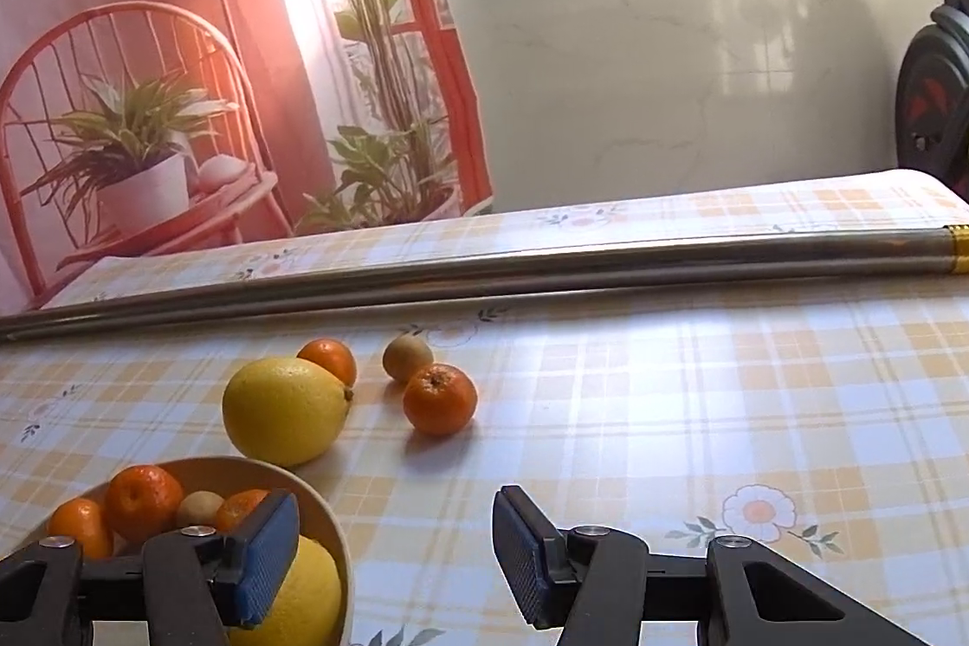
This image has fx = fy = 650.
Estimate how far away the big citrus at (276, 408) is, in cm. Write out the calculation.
Physical size ~ 6.2 cm
Endpoints: (223, 393), (342, 427)
Size in pixels = sqrt((342 - 223)**2 + (427 - 393)**2) = 124 px
Distance = focal length * physical size / size in pixels = 650 * 6.2 / 124 = 32.5 cm
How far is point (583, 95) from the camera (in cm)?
131.3
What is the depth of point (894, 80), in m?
1.044
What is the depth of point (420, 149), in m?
1.193
